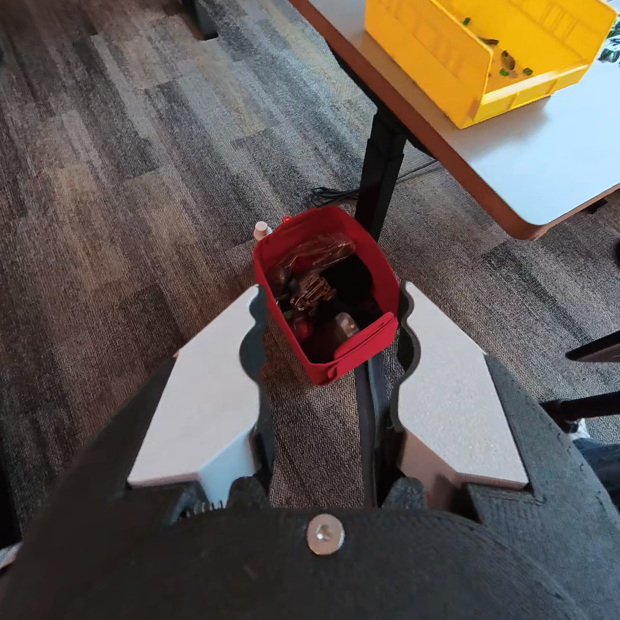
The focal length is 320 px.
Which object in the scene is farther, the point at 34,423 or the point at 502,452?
the point at 34,423

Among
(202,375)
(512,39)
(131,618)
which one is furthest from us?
(512,39)

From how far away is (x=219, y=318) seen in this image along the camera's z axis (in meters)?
0.111

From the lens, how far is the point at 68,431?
0.970 metres

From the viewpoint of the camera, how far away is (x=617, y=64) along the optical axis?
49.7cm

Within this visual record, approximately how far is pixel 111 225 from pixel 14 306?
15.84 inches

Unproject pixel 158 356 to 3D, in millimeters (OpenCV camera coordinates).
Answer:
(-476, 150, 1053)

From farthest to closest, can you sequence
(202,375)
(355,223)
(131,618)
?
(355,223)
(202,375)
(131,618)

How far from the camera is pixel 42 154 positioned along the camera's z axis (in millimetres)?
1403

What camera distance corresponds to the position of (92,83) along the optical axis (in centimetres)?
157.4

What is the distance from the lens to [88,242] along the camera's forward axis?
4.035 ft

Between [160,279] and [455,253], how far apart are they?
42.92 inches

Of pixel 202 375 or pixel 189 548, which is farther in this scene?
pixel 202 375

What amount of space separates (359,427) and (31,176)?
1.584 meters

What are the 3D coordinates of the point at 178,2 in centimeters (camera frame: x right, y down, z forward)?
(-71.7, -170.6, 184.2)

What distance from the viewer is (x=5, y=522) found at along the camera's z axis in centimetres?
86.7

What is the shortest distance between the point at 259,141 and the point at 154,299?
0.824 meters

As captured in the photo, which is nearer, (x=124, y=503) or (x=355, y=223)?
(x=124, y=503)

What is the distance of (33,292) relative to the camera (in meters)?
1.150

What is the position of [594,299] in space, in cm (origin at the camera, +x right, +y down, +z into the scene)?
(105.9, -3.8, 109.2)

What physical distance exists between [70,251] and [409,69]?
1.256 metres

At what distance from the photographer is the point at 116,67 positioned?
5.328 ft

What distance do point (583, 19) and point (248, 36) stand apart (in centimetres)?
182.3
